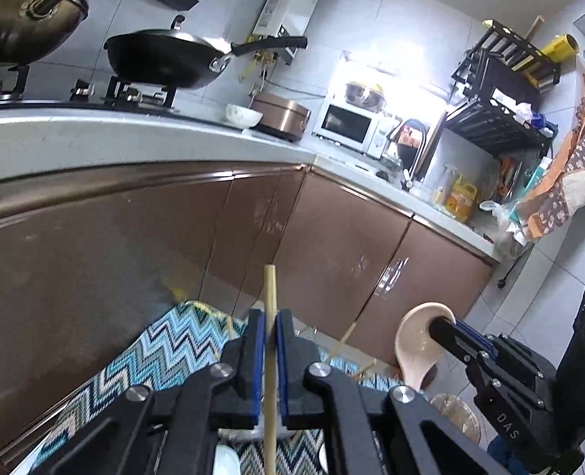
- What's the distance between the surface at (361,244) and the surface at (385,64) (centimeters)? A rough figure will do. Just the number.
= 113
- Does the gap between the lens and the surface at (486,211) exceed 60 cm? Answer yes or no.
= yes
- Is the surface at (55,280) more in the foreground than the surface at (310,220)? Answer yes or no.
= yes
